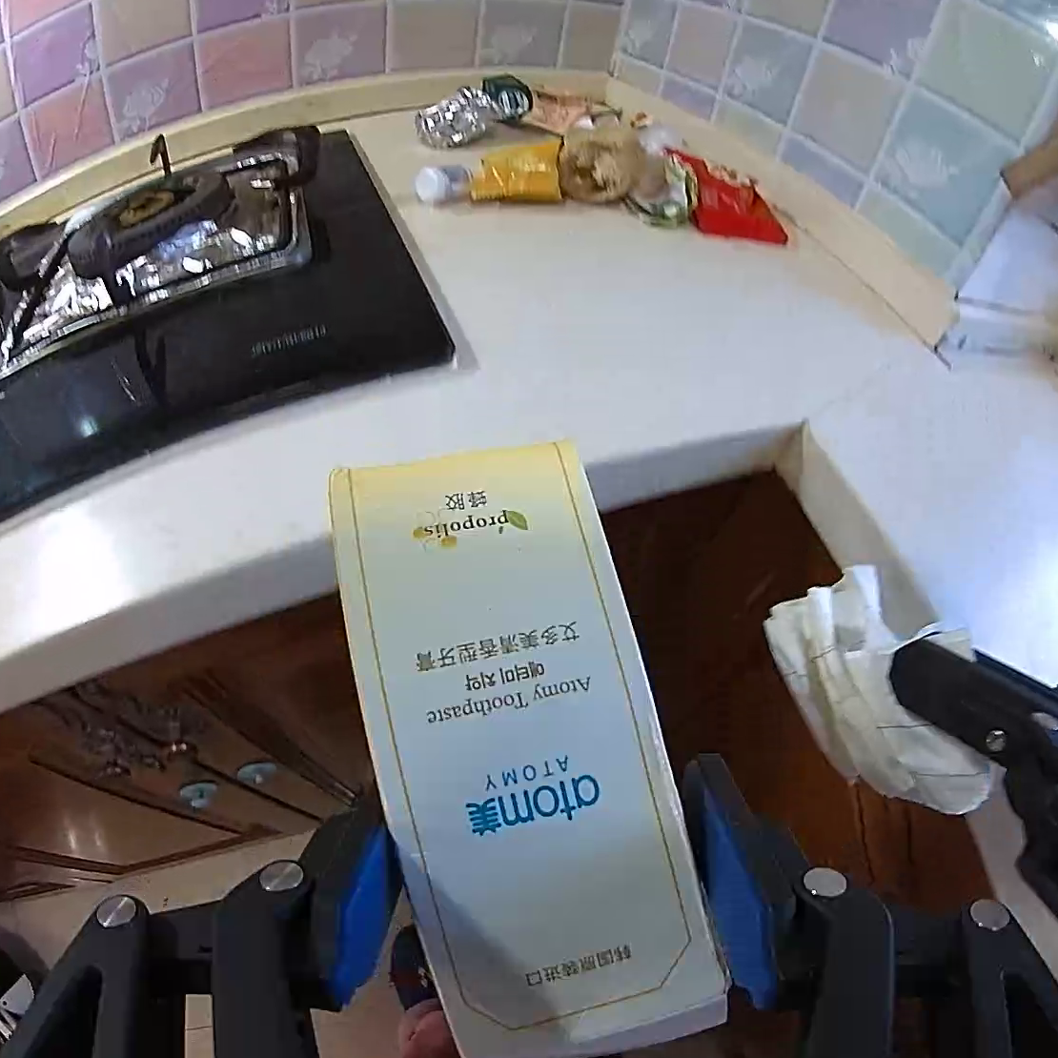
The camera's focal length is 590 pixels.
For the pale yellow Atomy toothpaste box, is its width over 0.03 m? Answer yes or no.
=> yes
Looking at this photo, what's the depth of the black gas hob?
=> About 0.244 m.
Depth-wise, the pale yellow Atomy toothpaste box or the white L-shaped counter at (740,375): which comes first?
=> Should be the pale yellow Atomy toothpaste box.
